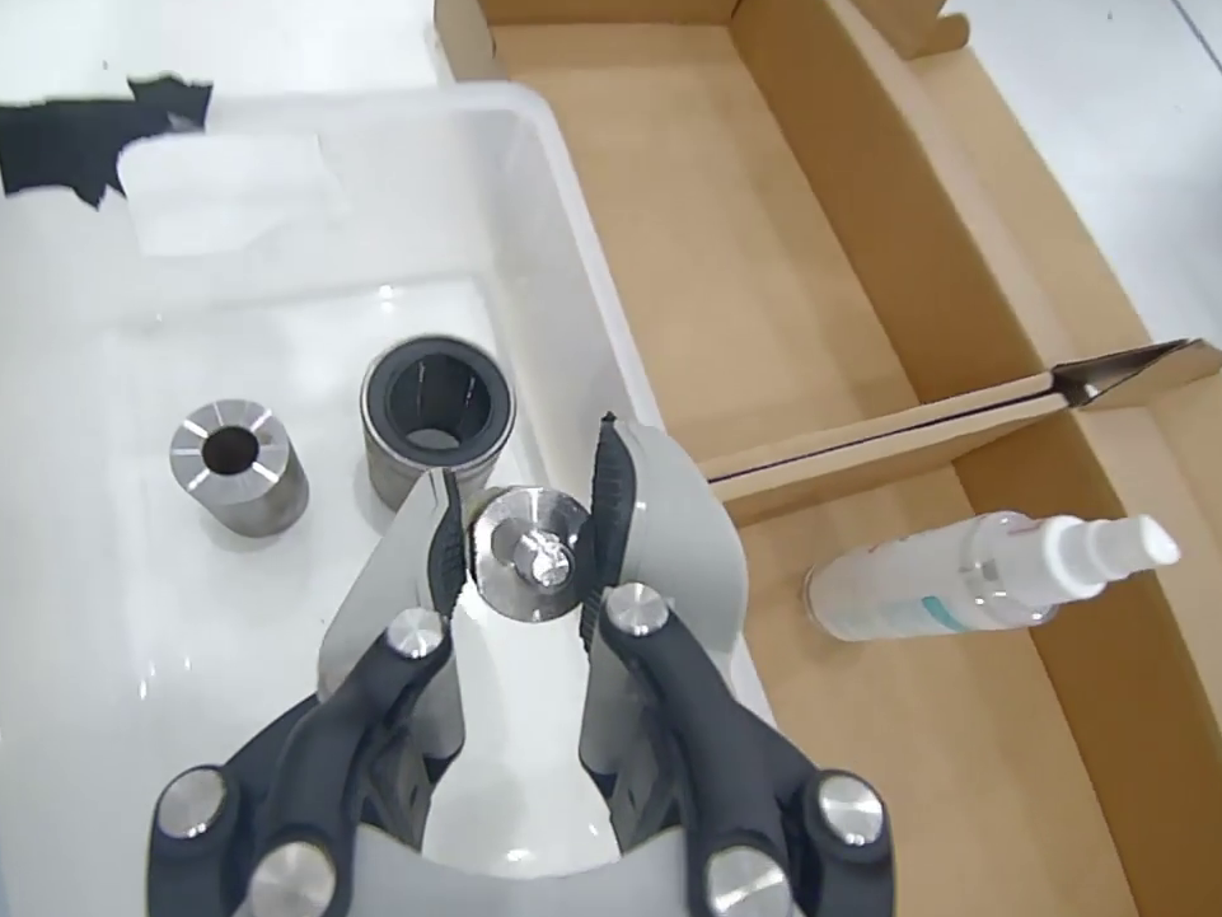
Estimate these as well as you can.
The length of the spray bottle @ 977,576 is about 13.9 cm.
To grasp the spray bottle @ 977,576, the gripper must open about 4.0 cm.
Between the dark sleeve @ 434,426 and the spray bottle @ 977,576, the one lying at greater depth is the dark sleeve.
